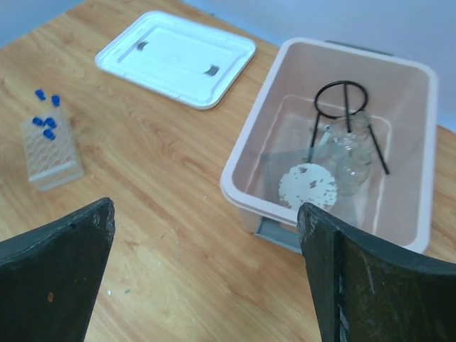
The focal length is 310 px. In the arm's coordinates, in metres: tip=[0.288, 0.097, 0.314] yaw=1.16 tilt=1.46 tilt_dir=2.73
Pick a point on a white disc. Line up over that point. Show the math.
White disc: pixel (308, 184)
Where the gripper would land: (216, 308)
Gap right in the picture: about 0.136 m
Gap up in the picture: about 0.161 m
Picture right, in the arm's axes = (cos(yaw), sin(yaw)) = (cos(1.16), sin(1.16)) = (0.399, 0.917)
Picture up, in the arm's axes = (-sin(yaw), cos(yaw)) = (-0.917, 0.399)
Move = gap right * picture right + gap up * picture up = 0.136 * (0.399, 0.917) + 0.161 * (-0.917, 0.399) = (-0.093, 0.189) m
Goal = tip + move = (0.288, 0.097) + (-0.093, 0.189) = (0.195, 0.286) m
Length of the move = sqrt((-0.093)^2 + 0.189^2) = 0.211 m
Lined up already (within 0.02 m)? 0.211 >= 0.02, so no
